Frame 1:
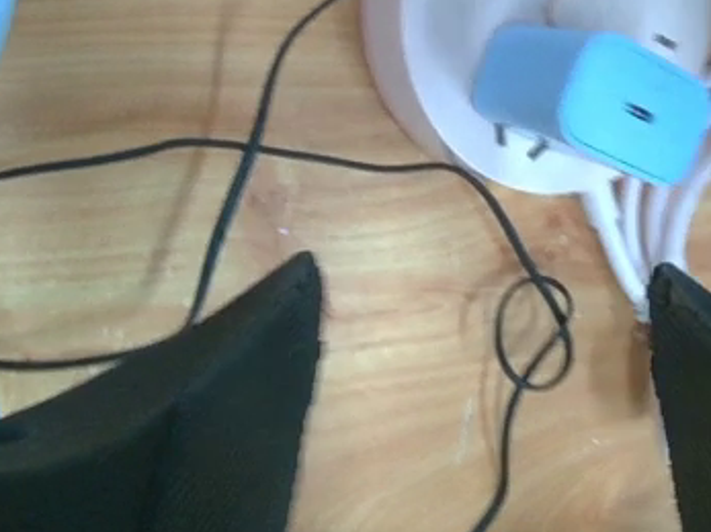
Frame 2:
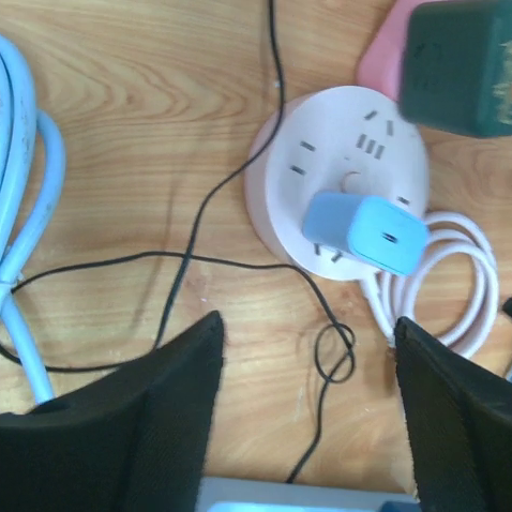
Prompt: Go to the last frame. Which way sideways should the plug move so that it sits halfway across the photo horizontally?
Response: Left

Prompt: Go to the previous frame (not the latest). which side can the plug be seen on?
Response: Right

